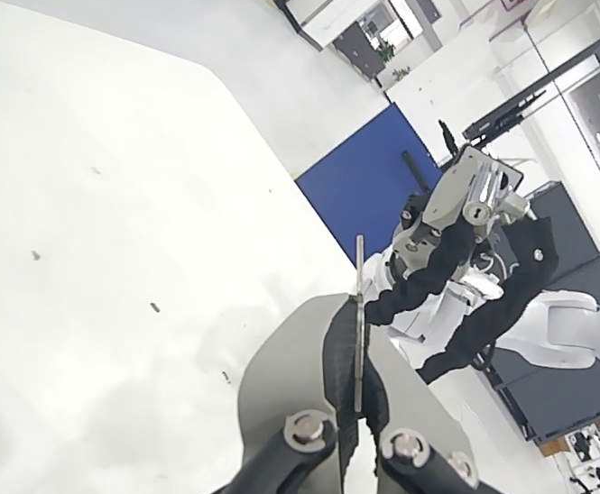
From the lens, the point at (169,3) is about 2.94 metres away.
When the keyhole at (477,211) and the point at (525,441) are compared by camera distance, the farther is the point at (525,441).
The distance from the camera to the point at (533,33) comes out to 6.21 metres.
Comparing the point at (314,17) and the point at (586,260), the smaller distance from the camera belongs to the point at (586,260).
The picture puts the point at (401,420) at a depth of 0.09 metres.
Taking depth into account, the keyhole at (477,211) and the point at (401,420) are 0.24 metres apart.
In camera coordinates, the point at (244,311) has a depth of 0.45 metres.
The Euclidean distance from the point at (244,311) to the point at (586,260) measures 4.09 metres.
